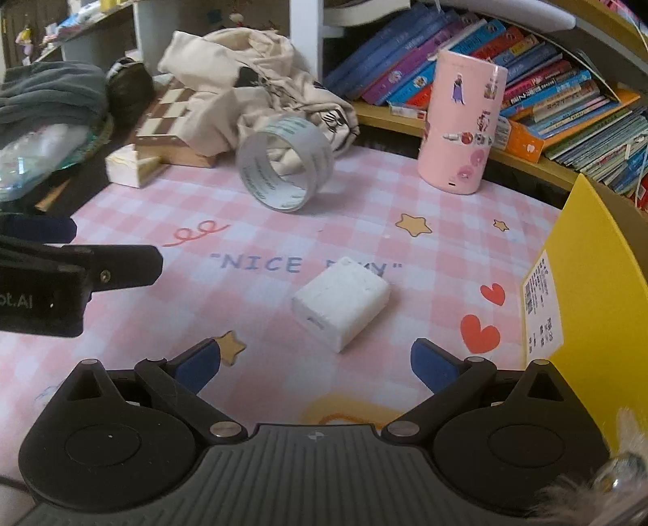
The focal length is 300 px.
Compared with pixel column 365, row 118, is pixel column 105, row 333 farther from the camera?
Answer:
No
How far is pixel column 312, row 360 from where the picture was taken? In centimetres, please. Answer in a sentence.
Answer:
The z-distance from the camera to pixel column 312, row 360 is 19 centimeters.
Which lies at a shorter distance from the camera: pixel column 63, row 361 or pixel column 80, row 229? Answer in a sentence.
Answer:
Of pixel column 63, row 361 and pixel column 80, row 229, the lower depth value goes to pixel column 63, row 361.
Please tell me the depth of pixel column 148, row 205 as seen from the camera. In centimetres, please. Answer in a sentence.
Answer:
The estimated depth of pixel column 148, row 205 from the camera is 31 centimeters.
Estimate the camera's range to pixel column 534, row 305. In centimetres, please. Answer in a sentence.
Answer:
Relative to the camera, pixel column 534, row 305 sits at a depth of 19 centimeters.
